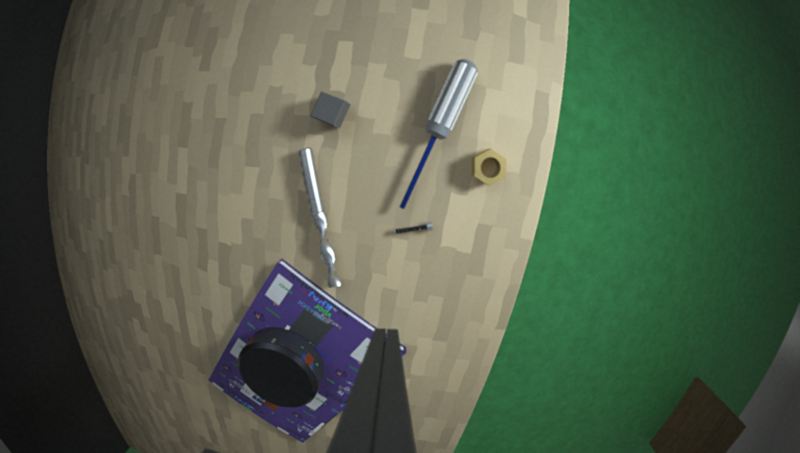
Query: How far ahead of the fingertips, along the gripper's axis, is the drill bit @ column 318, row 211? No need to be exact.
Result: roughly 0.12 m
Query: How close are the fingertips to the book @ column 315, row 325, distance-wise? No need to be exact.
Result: roughly 0.17 m
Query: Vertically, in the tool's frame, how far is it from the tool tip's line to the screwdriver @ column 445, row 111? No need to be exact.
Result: 0.11 m up
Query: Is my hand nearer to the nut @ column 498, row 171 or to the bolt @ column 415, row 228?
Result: the bolt
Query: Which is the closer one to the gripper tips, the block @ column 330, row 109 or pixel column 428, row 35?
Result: the block @ column 330, row 109
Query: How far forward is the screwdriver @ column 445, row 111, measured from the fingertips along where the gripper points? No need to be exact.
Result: roughly 0.11 m
